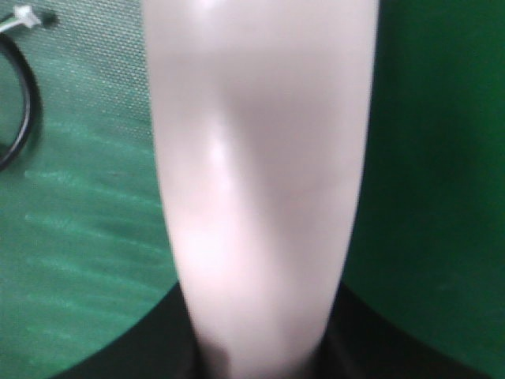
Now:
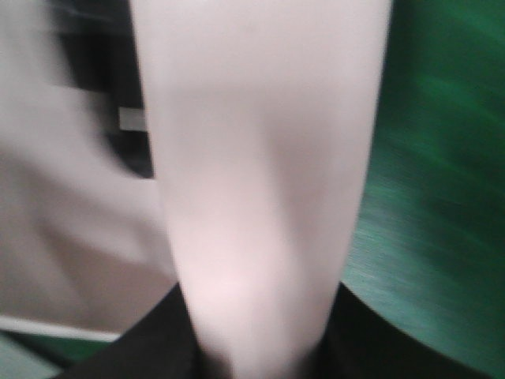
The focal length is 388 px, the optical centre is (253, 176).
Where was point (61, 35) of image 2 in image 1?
out of view
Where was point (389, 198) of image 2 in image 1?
[76, 177]
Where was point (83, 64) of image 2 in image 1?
out of view
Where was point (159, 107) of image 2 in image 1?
moved
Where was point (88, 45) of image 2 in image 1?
out of view
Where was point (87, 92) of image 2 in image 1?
out of view
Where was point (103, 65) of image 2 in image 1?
out of view
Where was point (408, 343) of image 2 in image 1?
on the gripper
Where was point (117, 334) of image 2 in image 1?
out of view
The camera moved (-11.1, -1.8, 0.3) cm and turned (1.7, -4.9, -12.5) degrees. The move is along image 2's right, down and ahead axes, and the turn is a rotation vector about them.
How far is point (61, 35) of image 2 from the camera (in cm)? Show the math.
Same point in image 1: out of view, so can't triangulate
Estimated depth ≈ 13.7 cm
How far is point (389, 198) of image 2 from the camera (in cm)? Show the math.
Same point in image 1: (76, 177)
Lens distortion: small
With the camera's turn undone = (76, 177) rotated by (-1.7, 4.9, 12.5) degrees = (117, 155)
Parallax in x = 117 - 389 = -272 px
Pixels from centre = 117 - 253 = -136 px
Depth = (focal length × move right - pixels from centre × move ahead) / parallax = (388 × (-11.1) - (-136) × 0.3) / (-272) = (-4306.8 - (-40.8)) / (-272) = -4266 / (-272) = 15.7 cm
